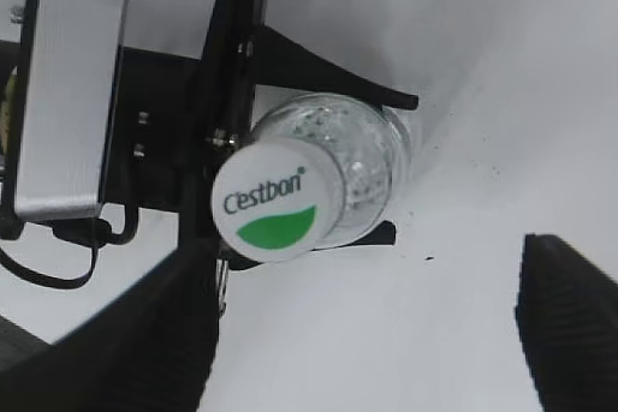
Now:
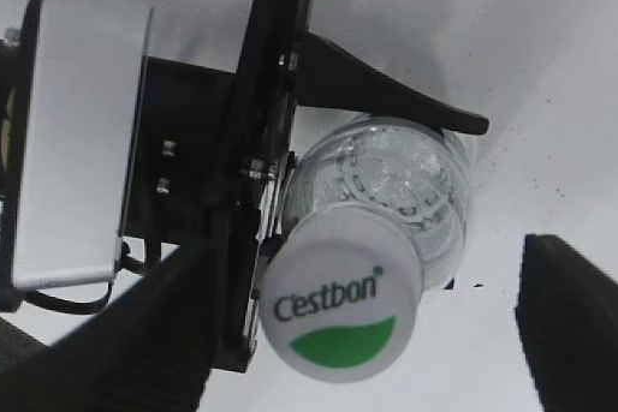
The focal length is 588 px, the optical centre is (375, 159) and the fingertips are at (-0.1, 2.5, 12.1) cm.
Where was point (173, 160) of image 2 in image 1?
[147, 128]
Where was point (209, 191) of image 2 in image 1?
[179, 154]
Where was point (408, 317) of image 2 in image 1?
[326, 208]
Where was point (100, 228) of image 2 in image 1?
[86, 162]
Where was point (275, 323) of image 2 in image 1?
[224, 216]
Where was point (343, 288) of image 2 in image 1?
[275, 185]
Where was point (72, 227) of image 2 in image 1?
[64, 161]
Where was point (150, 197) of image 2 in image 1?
[128, 161]
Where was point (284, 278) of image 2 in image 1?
[229, 179]
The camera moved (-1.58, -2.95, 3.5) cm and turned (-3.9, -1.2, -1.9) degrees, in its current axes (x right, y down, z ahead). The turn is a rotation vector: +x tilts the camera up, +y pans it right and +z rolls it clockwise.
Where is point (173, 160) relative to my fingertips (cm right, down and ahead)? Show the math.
In image 1: (147, 128)
Lens distortion: small
Without the rotation = (147, 128) rotated by (3.9, 1.2, 1.9) degrees = (161, 81)
Disparity in y = 81 − 160 = -79 px
Pixels from centre = 81 − 159 = -78 px
Depth = (focal length × move down − pixels from centre × move ahead) ÷ disparity = (588 × (-2.95) − (-78) × 3.5) ÷ (-79) = (-1734.6 − (-273)) ÷ (-79) = -1461.6 ÷ (-79) = 18.5 cm
Right of the camera = (x − centre x) × depth ÷ focal length = (173 − 375) × 18.5 ÷ 588 = -6.4 cm
Down from the camera = (y − centre y) × depth ÷ focal length = (160 − 159) × 18.5 ÷ 588 = 0.0 cm
From the fingertips = (right, down, depth) − fingertips = (-6.4, 0.0, 18.5) − (-0.1, 2.5, 12.1) = (-6.3, -2.5, 6.4) cm
If I closed now, would that point be between the fingertips? no
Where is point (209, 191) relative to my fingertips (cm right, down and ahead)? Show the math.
In image 1: (179, 154)
Lens distortion: small
Without the rotation = (179, 154) rotated by (3.9, 1.2, 1.9) degrees = (193, 108)
Disparity in y = 108 − 191 = -83 px
Pixels from centre = 108 − 159 = -51 px
Depth = (focal length × move down − pixels from centre × move ahead) ÷ disparity = (588 × (-2.95) − (-51) × 3.5) ÷ (-83) = (-1734.6 − (-178.5)) ÷ (-83) = -1556.1 ÷ (-83) = 18.7 cm
Right of the camera = (x − centre x) × depth ÷ focal length = (209 − 375) × 18.7 ÷ 588 = -5.3 cm
Down from the camera = (y − centre y) × depth ÷ focal length = (191 − 159) × 18.7 ÷ 588 = 1.0 cm
From the fingertips = (right, down, depth) − fingertips = (-5.3, 1.0, 18.7) − (-0.1, 2.5, 12.1) = (-5.2, -1.5, 6.6) cm
If I closed now, would that point be between the fingertips? no
